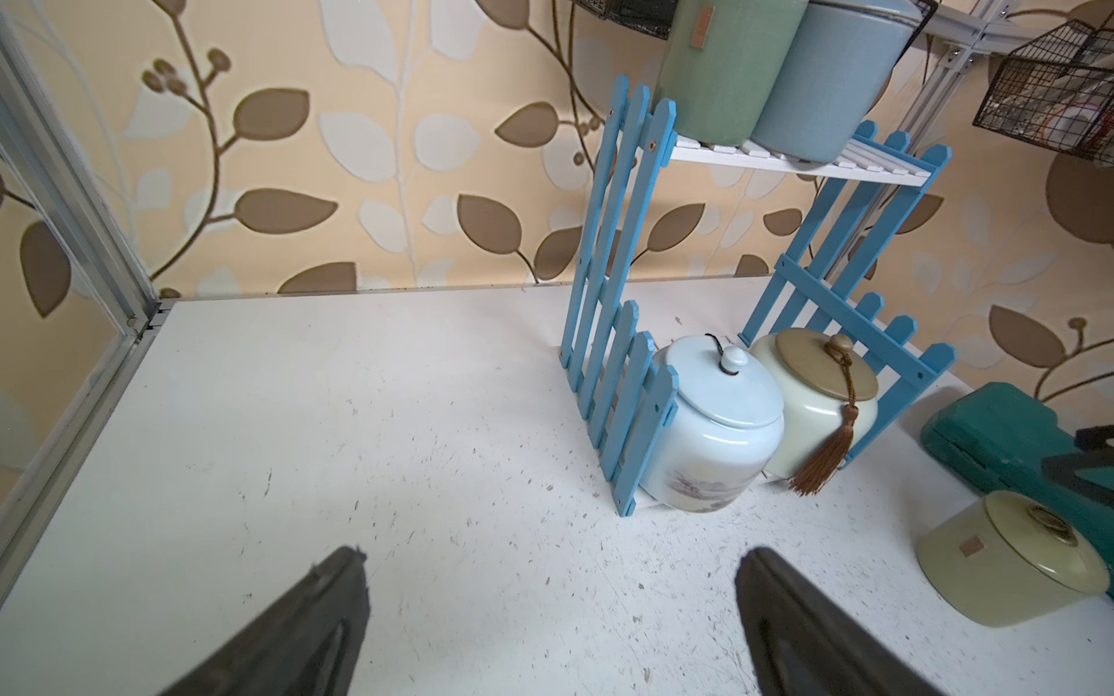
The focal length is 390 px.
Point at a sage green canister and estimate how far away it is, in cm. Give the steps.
Location: (729, 37)
Endpoints: (667, 47), (776, 77)
Span in the image = √((776 − 667)² + (77 − 47)²) = 113 px
True span ≈ 7.3 cm
Distance from the camera = focal length × true span ÷ span in the image = 390 × 7.3 ÷ 113 = 25.2 cm
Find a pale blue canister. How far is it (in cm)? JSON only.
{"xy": [853, 35], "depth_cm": 25.0}
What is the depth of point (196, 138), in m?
0.404
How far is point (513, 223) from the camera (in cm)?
57.9
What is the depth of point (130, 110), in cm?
37.7
